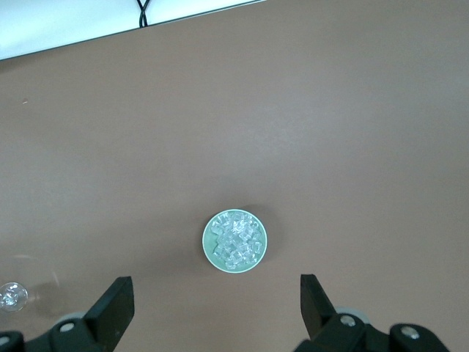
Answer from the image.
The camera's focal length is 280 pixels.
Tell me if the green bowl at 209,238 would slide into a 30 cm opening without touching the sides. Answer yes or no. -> yes
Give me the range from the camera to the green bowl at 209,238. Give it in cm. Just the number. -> 59.8
